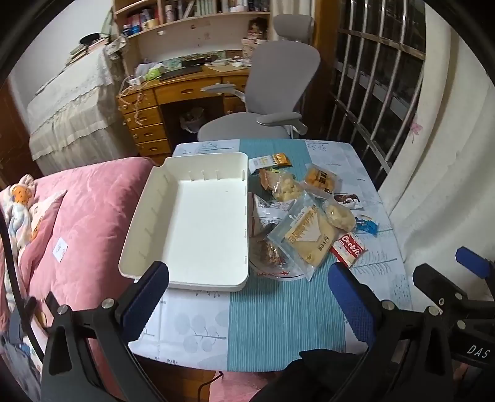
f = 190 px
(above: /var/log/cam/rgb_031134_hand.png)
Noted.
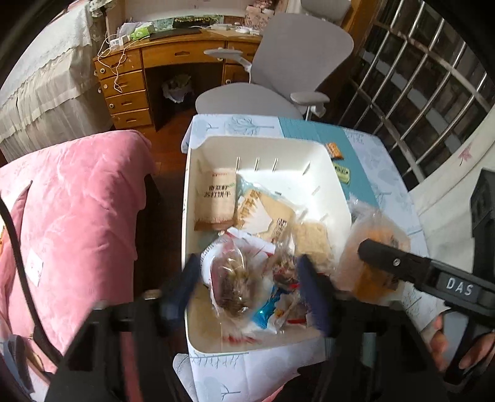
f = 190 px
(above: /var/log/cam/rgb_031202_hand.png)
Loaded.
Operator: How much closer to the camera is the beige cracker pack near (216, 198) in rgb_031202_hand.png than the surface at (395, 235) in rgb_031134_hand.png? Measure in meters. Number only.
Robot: 0.086
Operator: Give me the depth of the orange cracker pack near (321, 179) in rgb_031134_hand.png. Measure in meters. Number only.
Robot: 0.461
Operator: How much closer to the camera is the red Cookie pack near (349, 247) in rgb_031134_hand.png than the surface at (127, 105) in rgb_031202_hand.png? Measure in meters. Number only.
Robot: 0.600
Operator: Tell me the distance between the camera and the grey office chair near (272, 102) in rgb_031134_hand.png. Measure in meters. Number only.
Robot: 0.903
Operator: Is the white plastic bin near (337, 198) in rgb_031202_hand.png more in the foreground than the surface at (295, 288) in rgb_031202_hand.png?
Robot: No
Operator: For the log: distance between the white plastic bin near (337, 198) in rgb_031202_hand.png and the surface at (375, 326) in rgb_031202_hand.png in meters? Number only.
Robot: 0.270
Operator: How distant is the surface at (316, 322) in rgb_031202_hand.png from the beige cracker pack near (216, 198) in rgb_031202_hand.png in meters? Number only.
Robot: 0.269
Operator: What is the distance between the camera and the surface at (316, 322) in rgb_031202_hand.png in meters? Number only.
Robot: 0.071
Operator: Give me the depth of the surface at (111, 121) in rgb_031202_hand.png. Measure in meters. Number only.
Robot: 1.092
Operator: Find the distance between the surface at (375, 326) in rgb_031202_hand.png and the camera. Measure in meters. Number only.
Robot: 0.059
